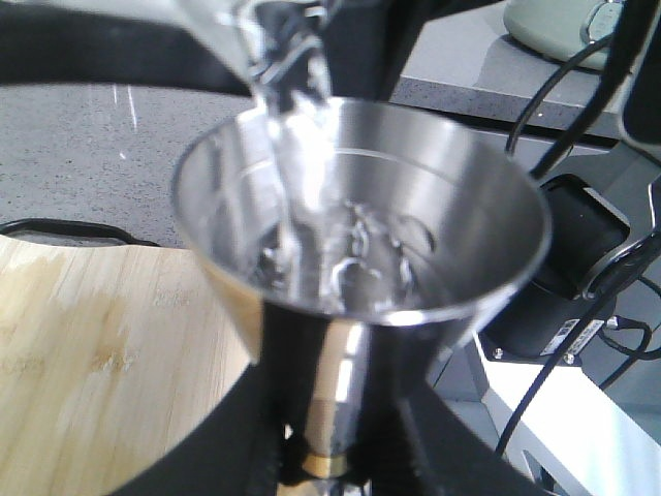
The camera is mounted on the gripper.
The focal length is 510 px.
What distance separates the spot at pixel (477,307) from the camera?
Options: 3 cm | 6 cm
6 cm
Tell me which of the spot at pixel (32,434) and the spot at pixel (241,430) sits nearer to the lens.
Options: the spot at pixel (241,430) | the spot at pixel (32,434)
the spot at pixel (241,430)
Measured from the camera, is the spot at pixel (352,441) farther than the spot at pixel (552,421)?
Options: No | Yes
No
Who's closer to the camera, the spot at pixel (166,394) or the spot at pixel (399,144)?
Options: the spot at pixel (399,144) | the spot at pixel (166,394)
the spot at pixel (399,144)
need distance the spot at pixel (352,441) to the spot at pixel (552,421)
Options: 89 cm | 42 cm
42 cm
